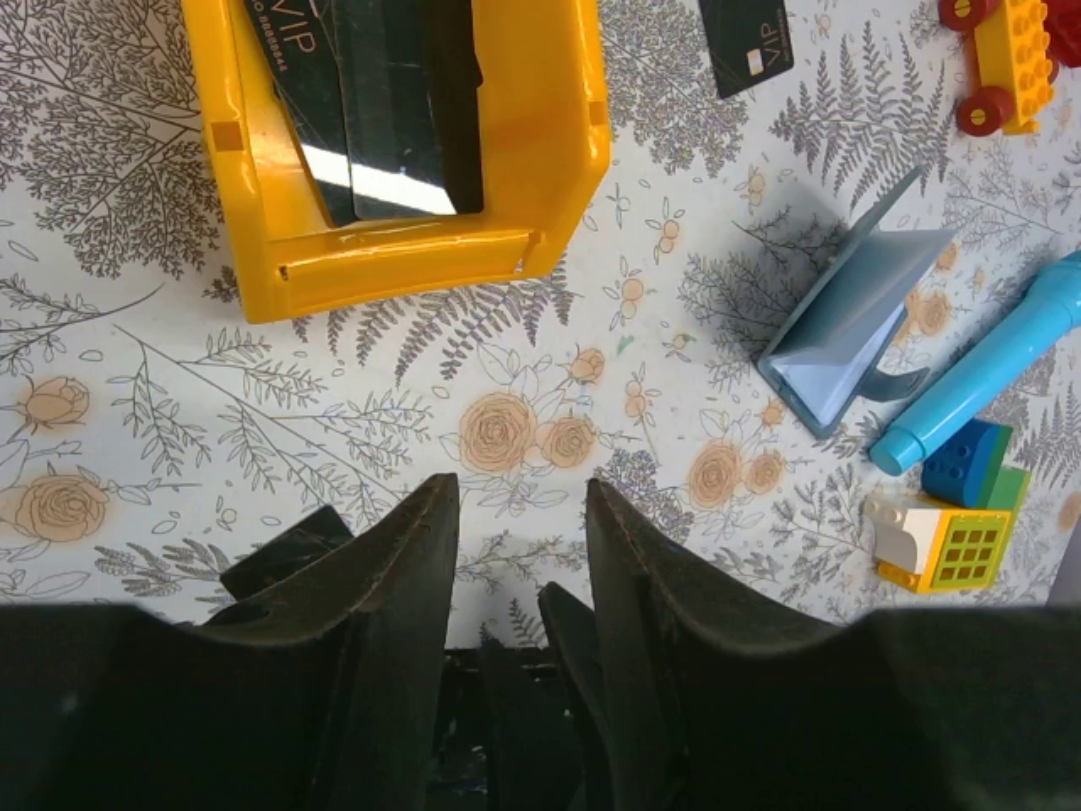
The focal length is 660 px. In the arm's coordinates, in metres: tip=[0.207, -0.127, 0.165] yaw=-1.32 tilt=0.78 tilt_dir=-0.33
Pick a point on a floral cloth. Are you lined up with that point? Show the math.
Floral cloth: at (203, 423)
Going straight down, the gripper lands at: (352, 376)
Gap right in the picture ≈ -0.057 m
Gap up in the picture ≈ -0.014 m
Picture right, in the arm's axes = (cos(yaw), sin(yaw)) = (cos(-1.32), sin(-1.32)) = (0.248, -0.969)
Picture up, in the arm's axes = (-sin(yaw), cos(yaw)) = (0.969, 0.248)
Move = gap right × picture right + gap up × picture up = -0.057 × (0.248, -0.969) + (-0.014) × (0.969, 0.248) = (-0.028, 0.052) m
Target = tip + move = (0.207, -0.127) + (-0.028, 0.052) = (0.179, -0.075) m
Distance to move = √((-0.028)² + 0.052²) = 0.059 m
Lined up (within 0.02 m)? 0.059 ≥ 0.02, so no
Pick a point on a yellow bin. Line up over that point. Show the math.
Yellow bin: at (406, 254)
Going straight down, the gripper lands at: (352, 376)
Gap right in the picture ≈ 0.011 m
Gap up in the picture ≈ 0.051 m
Picture right, in the arm's axes = (cos(yaw), sin(yaw)) = (cos(-1.32), sin(-1.32)) = (0.248, -0.969)
Picture up, in the arm's axes = (-sin(yaw), cos(yaw)) = (0.969, 0.248)
Move = gap right × picture right + gap up × picture up = 0.011 × (0.248, -0.969) + 0.051 × (0.969, 0.248) = (0.052, 0.002) m
Target = tip + move = (0.207, -0.127) + (0.052, 0.002) = (0.259, -0.125) m
Distance to move = √(0.052² + 0.002²) = 0.052 m
Lined up before the move (within 0.02 m)? 0.052 ≥ 0.02, so no
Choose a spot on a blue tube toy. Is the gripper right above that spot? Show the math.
Blue tube toy: at (997, 364)
Going straight down, the gripper lands at: (352, 376)
Gap right in the picture ≈ 0.427 m
Gap up in the picture ≈ -0.020 m
Picture right, in the arm's axes = (cos(yaw), sin(yaw)) = (cos(-1.32), sin(-1.32)) = (0.248, -0.969)
Picture up, in the arm's axes = (-sin(yaw), cos(yaw)) = (0.969, 0.248)
Move = gap right × picture right + gap up × picture up = 0.427 × (0.248, -0.969) + (-0.020) × (0.969, 0.248) = (0.087, -0.419) m
Target = tip + move = (0.207, -0.127) + (0.087, -0.419) = (0.294, -0.546) m
Distance to move = √(0.087² + (-0.419)²) = 0.428 m
Lined up (within 0.02 m)? 0.428 ≥ 0.02, so no
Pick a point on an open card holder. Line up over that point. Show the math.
Open card holder: at (845, 321)
Going straight down, the gripper lands at: (352, 376)
Gap right in the picture ≈ 0.234 m
Gap up in the picture ≈ 0.019 m
Picture right, in the arm's axes = (cos(yaw), sin(yaw)) = (cos(-1.32), sin(-1.32)) = (0.248, -0.969)
Picture up, in the arm's axes = (-sin(yaw), cos(yaw)) = (0.969, 0.248)
Move = gap right × picture right + gap up × picture up = 0.234 × (0.248, -0.969) + 0.019 × (0.969, 0.248) = (0.076, -0.222) m
Target = tip + move = (0.207, -0.127) + (0.076, -0.222) = (0.283, -0.349) m
Distance to move = √(0.076² + (-0.222)²) = 0.235 m
Lined up before the move (within 0.02 m)? 0.235 ≥ 0.02, so no
